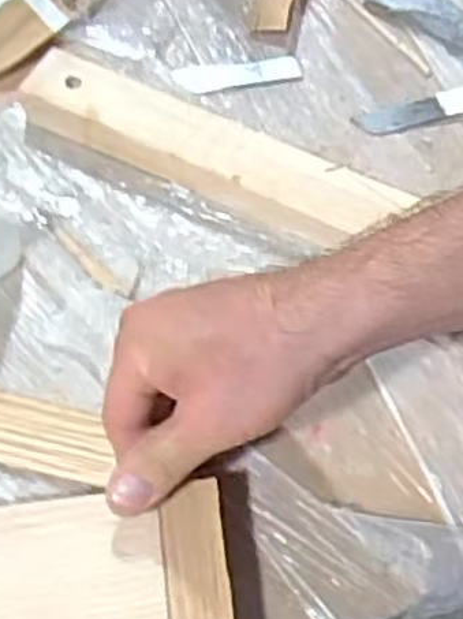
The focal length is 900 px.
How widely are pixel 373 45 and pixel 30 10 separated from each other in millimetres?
220

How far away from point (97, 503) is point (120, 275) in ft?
0.452

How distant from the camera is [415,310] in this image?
0.350 meters

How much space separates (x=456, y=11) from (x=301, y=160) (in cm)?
17.5

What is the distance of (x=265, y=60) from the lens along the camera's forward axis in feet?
1.912

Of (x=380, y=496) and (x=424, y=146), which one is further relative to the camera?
(x=424, y=146)

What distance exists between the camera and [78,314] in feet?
1.567

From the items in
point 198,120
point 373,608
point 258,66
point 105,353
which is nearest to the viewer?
point 373,608

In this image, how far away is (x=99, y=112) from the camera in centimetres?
52.8

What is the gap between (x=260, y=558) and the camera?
426mm

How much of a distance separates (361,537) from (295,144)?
0.234 meters

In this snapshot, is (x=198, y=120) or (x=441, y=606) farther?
(x=198, y=120)

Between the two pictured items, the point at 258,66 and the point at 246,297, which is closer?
the point at 246,297

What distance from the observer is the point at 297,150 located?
1.700 ft

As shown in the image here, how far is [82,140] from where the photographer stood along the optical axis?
0.543m

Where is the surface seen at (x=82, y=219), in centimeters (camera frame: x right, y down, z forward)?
(-8.4, -5.1, 51.5)

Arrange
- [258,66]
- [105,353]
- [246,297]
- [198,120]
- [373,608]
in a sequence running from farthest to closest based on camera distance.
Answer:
[258,66], [198,120], [105,353], [373,608], [246,297]

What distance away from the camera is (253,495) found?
17.24 inches

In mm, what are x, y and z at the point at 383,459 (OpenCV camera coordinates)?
(76, 76, 448)

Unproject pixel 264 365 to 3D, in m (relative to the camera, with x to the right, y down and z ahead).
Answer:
(0.013, 0.022, 0.350)

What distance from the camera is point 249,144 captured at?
1.703 feet

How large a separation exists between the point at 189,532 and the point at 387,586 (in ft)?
0.325

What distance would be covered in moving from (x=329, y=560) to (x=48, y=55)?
33.8 centimetres
